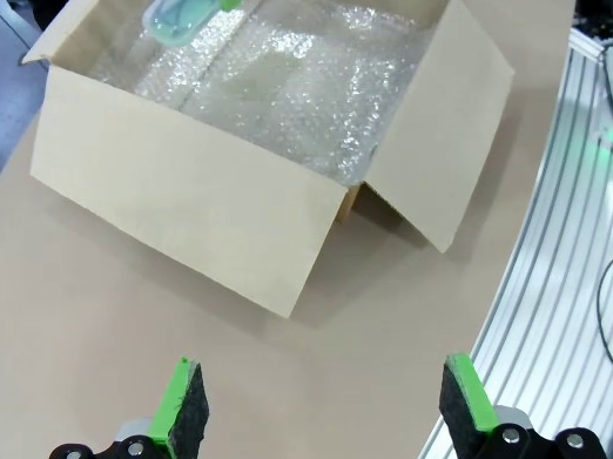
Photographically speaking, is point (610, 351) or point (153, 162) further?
point (610, 351)

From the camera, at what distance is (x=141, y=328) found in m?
0.400

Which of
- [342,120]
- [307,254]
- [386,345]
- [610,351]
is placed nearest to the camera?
[307,254]

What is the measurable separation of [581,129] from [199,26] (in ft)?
2.051

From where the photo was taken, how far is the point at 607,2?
1597 mm

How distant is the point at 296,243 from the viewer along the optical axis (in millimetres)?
358

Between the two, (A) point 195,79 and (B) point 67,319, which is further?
(A) point 195,79

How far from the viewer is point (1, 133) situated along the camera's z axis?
152.5cm

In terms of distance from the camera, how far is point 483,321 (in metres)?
0.399

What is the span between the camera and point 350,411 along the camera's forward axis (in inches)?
14.90

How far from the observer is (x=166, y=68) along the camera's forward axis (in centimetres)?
46.0

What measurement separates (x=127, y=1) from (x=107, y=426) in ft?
1.612

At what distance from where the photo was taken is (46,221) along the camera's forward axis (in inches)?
16.92

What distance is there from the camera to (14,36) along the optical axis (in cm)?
166.2

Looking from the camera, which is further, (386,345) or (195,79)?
(195,79)

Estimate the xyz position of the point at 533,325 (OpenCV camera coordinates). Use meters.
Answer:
(0.321, 0.133, 0.532)

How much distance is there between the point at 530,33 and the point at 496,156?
219 millimetres

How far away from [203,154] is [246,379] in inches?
8.42

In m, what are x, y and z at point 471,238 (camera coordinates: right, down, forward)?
(0.171, 0.009, 0.420)

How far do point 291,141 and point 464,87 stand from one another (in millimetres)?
183

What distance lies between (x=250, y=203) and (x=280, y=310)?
97mm

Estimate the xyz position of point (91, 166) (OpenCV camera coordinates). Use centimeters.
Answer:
(-21.8, -6.6, 39.1)

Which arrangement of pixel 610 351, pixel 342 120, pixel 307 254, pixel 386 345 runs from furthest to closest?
1. pixel 610 351
2. pixel 342 120
3. pixel 386 345
4. pixel 307 254
